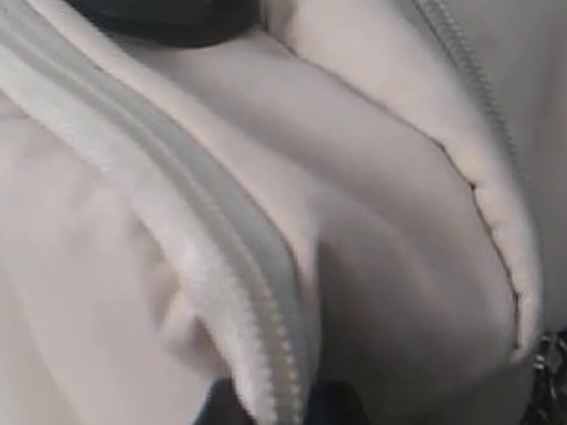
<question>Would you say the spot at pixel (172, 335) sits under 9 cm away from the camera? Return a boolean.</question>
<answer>False</answer>
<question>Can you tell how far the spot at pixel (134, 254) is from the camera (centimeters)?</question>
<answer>About 12.4 cm.</answer>
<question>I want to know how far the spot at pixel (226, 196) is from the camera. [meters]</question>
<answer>About 0.117 m.</answer>
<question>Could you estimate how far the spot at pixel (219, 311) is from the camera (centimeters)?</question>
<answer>About 10.7 cm.</answer>
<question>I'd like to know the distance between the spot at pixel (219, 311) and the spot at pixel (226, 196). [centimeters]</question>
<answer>About 1.7 cm.</answer>
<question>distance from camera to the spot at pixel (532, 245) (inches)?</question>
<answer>About 5.4 in.</answer>
